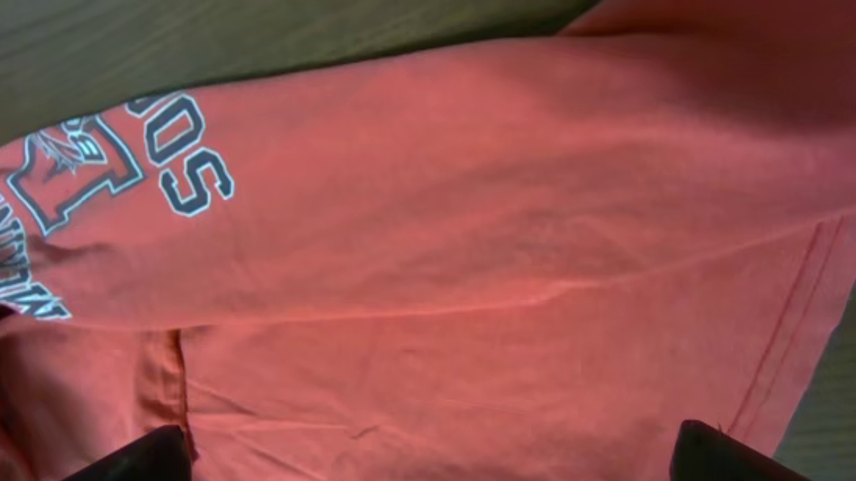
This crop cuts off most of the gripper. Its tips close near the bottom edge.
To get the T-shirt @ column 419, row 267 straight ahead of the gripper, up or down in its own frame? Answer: down
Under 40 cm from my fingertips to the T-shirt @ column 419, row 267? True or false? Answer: true
